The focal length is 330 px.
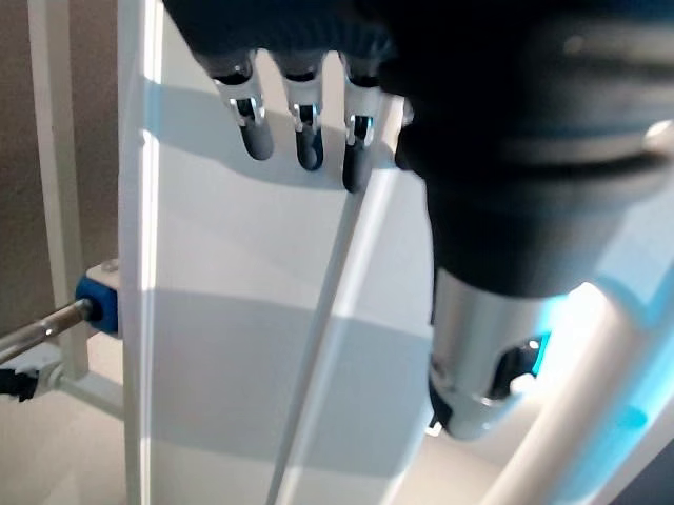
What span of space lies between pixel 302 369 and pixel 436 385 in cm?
13.2

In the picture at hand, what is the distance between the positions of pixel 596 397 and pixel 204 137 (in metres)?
0.210

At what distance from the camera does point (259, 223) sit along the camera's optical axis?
0.590ft

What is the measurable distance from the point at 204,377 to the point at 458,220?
203mm

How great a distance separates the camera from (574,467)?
0.139m

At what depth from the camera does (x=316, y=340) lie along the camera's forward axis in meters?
0.189

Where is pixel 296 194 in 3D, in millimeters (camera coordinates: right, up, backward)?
(-24, 39, -167)

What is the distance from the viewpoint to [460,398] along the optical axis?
7.4 centimetres

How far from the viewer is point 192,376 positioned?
21.3cm

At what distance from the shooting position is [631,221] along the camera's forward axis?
0.353 ft

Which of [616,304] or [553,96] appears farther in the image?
[616,304]

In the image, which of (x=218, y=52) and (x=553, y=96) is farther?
(x=218, y=52)

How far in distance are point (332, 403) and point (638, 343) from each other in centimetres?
14.6

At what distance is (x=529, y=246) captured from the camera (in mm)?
51

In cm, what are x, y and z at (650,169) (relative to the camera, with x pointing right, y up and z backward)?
(4.3, 1.4, -4.6)

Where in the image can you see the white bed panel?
(263,347)

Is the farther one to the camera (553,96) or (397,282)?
(397,282)

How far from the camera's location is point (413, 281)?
6.32 inches
